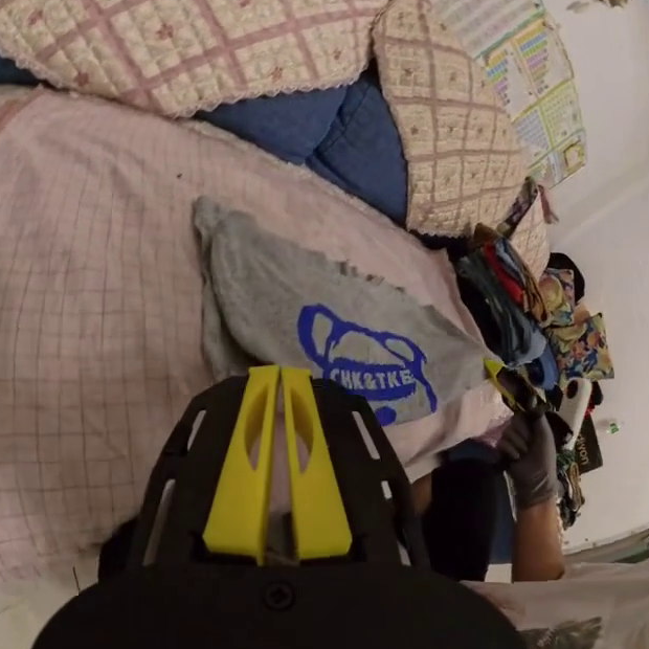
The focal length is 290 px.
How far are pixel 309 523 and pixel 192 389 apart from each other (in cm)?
21.9

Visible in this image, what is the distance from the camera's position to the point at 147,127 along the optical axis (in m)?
0.397

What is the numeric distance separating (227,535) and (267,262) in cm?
38.4

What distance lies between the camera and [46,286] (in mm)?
189

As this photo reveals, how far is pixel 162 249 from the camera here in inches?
11.80

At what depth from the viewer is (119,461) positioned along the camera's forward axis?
17.7cm

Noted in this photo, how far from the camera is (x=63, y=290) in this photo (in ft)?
0.655

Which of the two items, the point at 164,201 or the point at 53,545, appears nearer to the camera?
the point at 53,545

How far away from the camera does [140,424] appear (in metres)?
0.200

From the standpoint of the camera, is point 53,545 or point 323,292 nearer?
point 53,545

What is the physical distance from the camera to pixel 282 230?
48.0cm

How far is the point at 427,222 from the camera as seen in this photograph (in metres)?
1.030

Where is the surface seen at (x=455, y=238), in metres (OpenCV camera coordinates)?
(0.537, -0.360, 1.139)

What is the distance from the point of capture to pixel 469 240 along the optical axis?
110.4 centimetres

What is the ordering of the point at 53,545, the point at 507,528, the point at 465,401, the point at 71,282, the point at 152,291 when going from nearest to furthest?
the point at 53,545 < the point at 71,282 < the point at 152,291 < the point at 465,401 < the point at 507,528

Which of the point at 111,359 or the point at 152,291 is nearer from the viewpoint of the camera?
the point at 111,359

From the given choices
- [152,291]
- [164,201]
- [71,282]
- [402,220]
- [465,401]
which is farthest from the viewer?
[402,220]

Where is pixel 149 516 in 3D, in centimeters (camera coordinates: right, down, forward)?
(-4.3, 4.7, 5.4)

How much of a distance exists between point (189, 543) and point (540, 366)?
1505 millimetres

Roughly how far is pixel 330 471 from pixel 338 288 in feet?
1.446

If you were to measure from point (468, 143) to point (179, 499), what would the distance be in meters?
1.200

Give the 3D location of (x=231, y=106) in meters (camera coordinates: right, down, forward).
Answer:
(-0.171, -0.461, 0.507)

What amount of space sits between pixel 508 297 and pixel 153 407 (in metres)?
1.085
